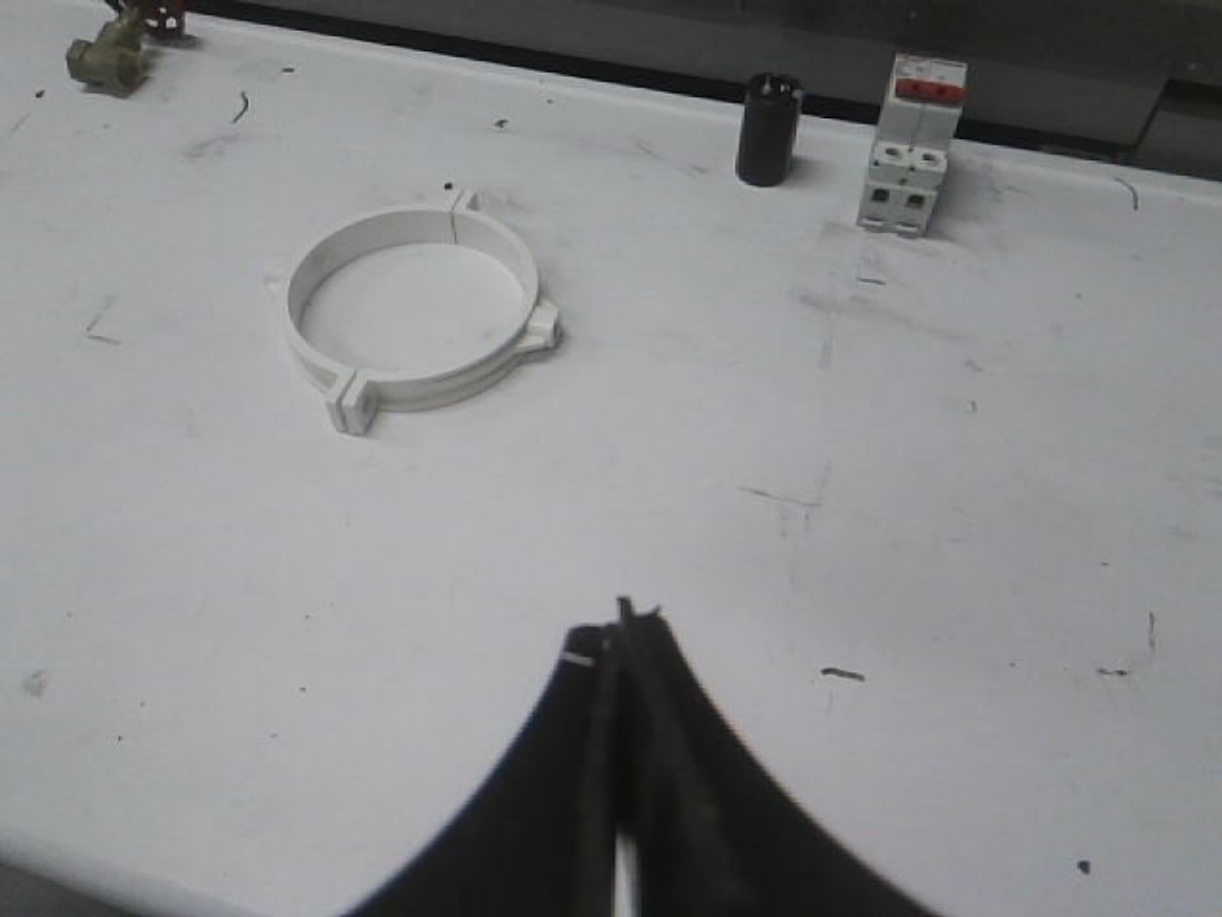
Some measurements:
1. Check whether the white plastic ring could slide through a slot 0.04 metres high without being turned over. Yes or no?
Yes.
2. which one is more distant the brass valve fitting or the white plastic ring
The brass valve fitting.
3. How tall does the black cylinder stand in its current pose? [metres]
About 0.053 metres.
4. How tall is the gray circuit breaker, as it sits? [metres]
About 0.074 metres.
